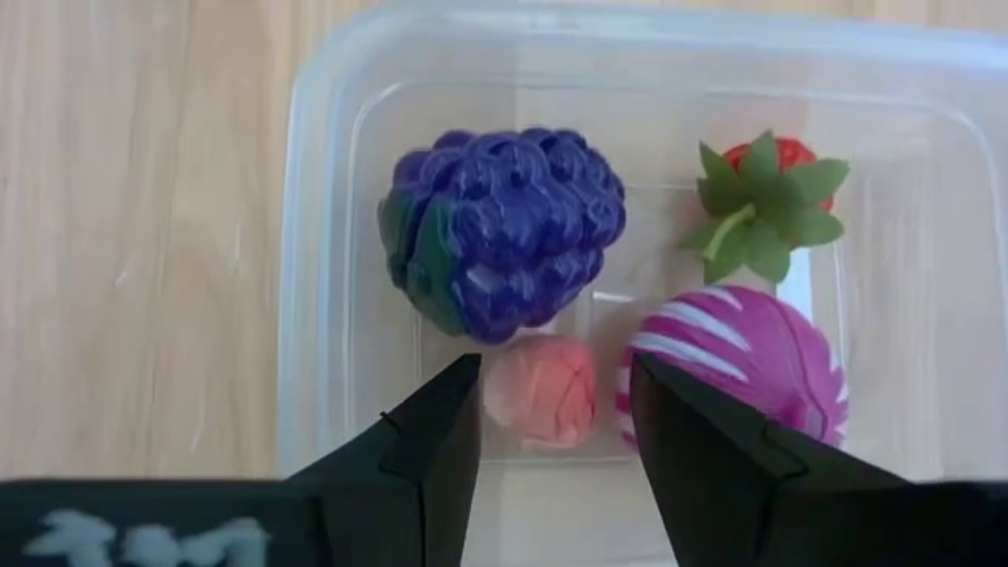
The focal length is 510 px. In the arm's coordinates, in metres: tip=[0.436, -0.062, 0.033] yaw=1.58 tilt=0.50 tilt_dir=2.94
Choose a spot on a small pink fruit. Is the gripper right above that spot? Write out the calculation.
Small pink fruit: at (541, 391)
Spot straight below the gripper: (545, 371)
Error right in the image ≈ -0.001 m
Error up in the image ≈ -0.005 m
Image right, in the arm's axes = (cos(yaw), sin(yaw)) = (cos(1.58), sin(1.58)) = (-0.009, 1.000)
Image up, in the arm's axes = (-sin(yaw), cos(yaw)) = (-1.000, -0.009)
Move = error right * image right + error up * image up = -0.001 * (-0.009, 1.000) + (-0.005) * (-1.000, -0.009) = (0.005, -0.001) m
Goal = tip + move = (0.436, -0.062) + (0.005, -0.001) = (0.441, -0.063) m
Length of the move = sqrt(0.005^2 + (-0.001)^2) = 0.005 m
Lined up (within 0.02 m)? 0.005 < 0.02, so yes
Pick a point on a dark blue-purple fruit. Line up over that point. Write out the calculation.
Dark blue-purple fruit: at (498, 230)
Spot straight below the gripper: (545, 371)
Error right in the image ≈ -0.014 m
Error up in the image ≈ 0.028 m
Image right, in the arm's axes = (cos(yaw), sin(yaw)) = (cos(1.58), sin(1.58)) = (-0.009, 1.000)
Image up, in the arm's axes = (-sin(yaw), cos(yaw)) = (-1.000, -0.009)
Move = error right * image right + error up * image up = -0.014 * (-0.009, 1.000) + 0.028 * (-1.000, -0.009) = (-0.028, -0.014) m
Goal = tip + move = (0.436, -0.062) + (-0.028, -0.014) = (0.408, -0.076) m
Length of the move = sqrt((-0.028)^2 + (-0.014)^2) = 0.031 m
Lined up before moving (within 0.02 m)? 0.031 >= 0.02, so no
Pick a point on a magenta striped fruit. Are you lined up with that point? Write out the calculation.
Magenta striped fruit: at (734, 370)
Spot straight below the gripper: (545, 371)
Error right in the image ≈ 0.038 m
Error up in the image ≈ 0.001 m
Image right, in the arm's axes = (cos(yaw), sin(yaw)) = (cos(1.58), sin(1.58)) = (-0.009, 1.000)
Image up, in the arm's axes = (-sin(yaw), cos(yaw)) = (-1.000, -0.009)
Move = error right * image right + error up * image up = 0.038 * (-0.009, 1.000) + 0.001 * (-1.000, -0.009) = (-0.001, 0.038) m
Goal = tip + move = (0.436, -0.062) + (-0.001, 0.038) = (0.435, -0.024) m
Length of the move = sqrt((-0.001)^2 + 0.038^2) = 0.038 m
Lined up (within 0.02 m)? 0.038 >= 0.02, so no
